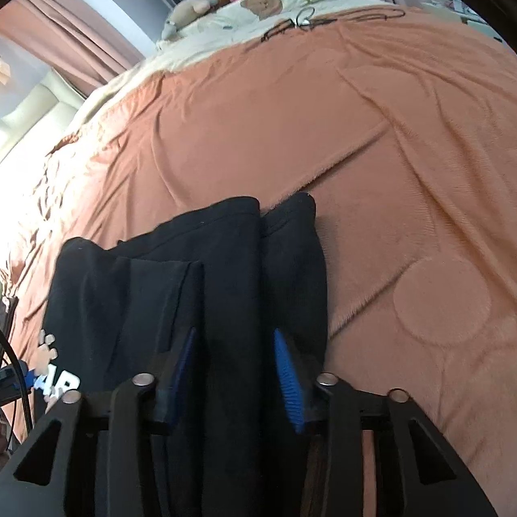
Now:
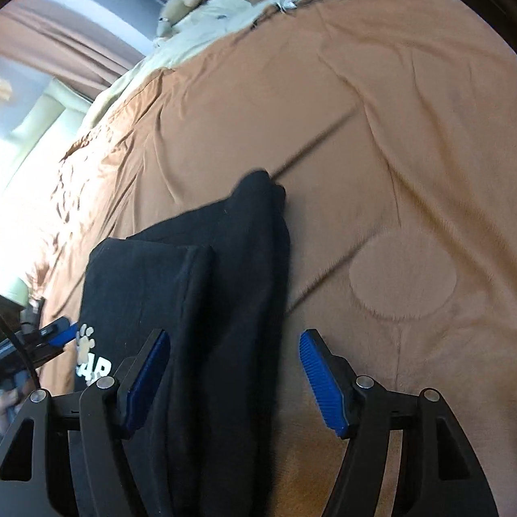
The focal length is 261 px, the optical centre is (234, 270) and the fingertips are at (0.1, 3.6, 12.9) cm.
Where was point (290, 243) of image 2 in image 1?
[326, 263]
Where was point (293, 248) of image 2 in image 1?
[331, 268]
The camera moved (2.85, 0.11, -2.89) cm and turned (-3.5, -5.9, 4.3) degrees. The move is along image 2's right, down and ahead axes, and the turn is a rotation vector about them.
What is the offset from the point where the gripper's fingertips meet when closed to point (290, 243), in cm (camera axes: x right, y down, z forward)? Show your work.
Match in image 1: (326, 263)
Lens distortion: small
With the camera's turn undone = (326, 263) rotated by (3.5, 5.9, -4.3) degrees = (356, 238)
Disparity in x = 356 − 290 = 66 px
Pixels from centre = 356 − 234 = 122 px
Depth = (focal length × move right − pixels from centre × move ahead) / disparity = (261 × 2.85 − 122 × (-2.89)) / 66 = (743.85 − (-352.58)) / 66 = 1096.43 / 66 = 16.6 cm
Right of the camera = (x − centre x) × depth / focal length = (290 − 234) × 16.6 / 261 = 3.6 cm
Down from the camera = (y − centre y) × depth / focal length = (243 − 270) × 16.6 / 261 = -1.7 cm
Offset = (right, down, depth) − fingertips = (3.6, -1.7, 16.6) − (0.1, 3.6, 12.9) = (3.5, -5.3, 3.7) cm
Would closing now pinch that exact spot? no
